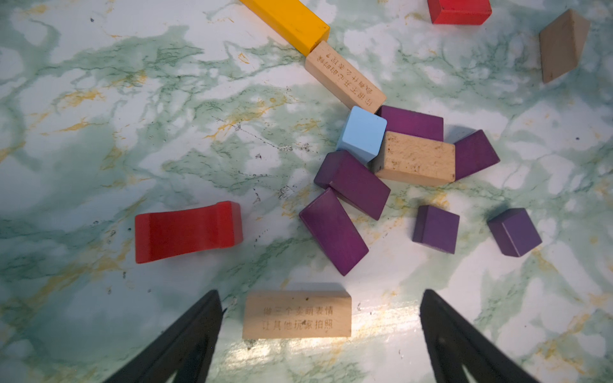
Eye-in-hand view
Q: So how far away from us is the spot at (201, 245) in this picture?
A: 15.0 centimeters
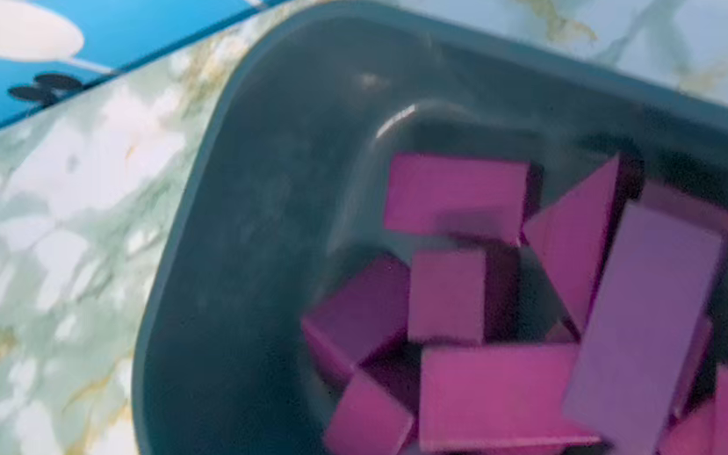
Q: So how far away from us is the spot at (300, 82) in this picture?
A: 22.4 centimeters
